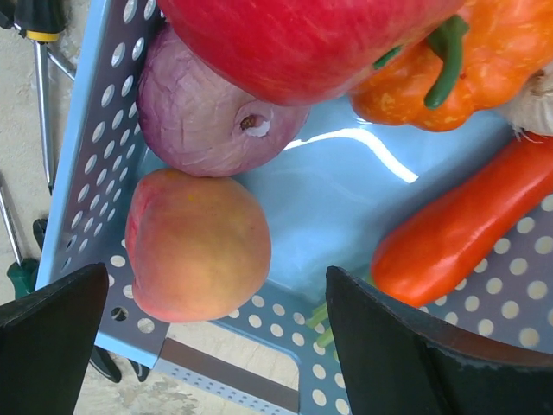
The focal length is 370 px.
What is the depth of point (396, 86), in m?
0.129
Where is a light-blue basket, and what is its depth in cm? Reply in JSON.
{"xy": [359, 170], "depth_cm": 20.3}
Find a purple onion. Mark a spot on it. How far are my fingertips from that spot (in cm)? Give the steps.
Where the fingertips would meet: at (215, 270), depth ≈ 14.8 cm
Purple onion: at (214, 131), depth ≈ 14.2 cm
Forward = object depth - fingertip depth = 14.2 - 14.8 = -0.6 cm
Right of the fingertips ≈ 0.0 cm
Down from the fingertips ≈ -5.4 cm
Straight-line distance = sqrt(forward^2 + right^2 + down^2) = sqrt((-0.6)^2 + 0.0^2 + (-5.4)^2) = 5.4 cm
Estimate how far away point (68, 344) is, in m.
0.111
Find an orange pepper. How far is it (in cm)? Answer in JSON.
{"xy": [515, 35], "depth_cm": 11.7}
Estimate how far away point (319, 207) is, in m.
0.219
